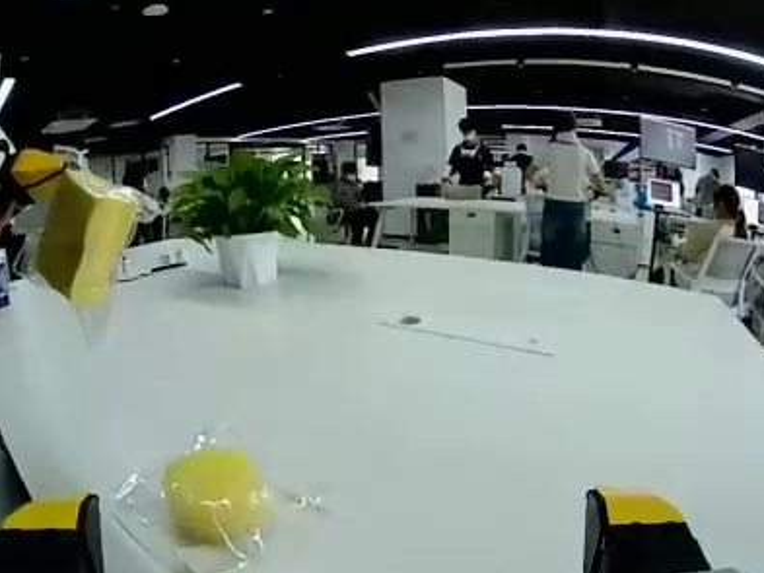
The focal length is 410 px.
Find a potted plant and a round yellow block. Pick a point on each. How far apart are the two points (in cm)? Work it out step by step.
Potted plant: pixel (251, 201), depth: about 85.8 cm
Round yellow block: pixel (212, 486), depth: about 27.0 cm
Offset in the image plane: about 39.7 cm
Depth offset = 85.8 - 27.0 = 58.8 cm
Total distance = sqrt(offset in the image plane^2 + depth offset^2) = sqrt(39.7^2 + 58.8^2) = 70.9 cm
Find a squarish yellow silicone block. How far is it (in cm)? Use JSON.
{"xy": [92, 214], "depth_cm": 23.3}
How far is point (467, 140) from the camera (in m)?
4.040
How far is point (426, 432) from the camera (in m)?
0.393
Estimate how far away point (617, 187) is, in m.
4.479
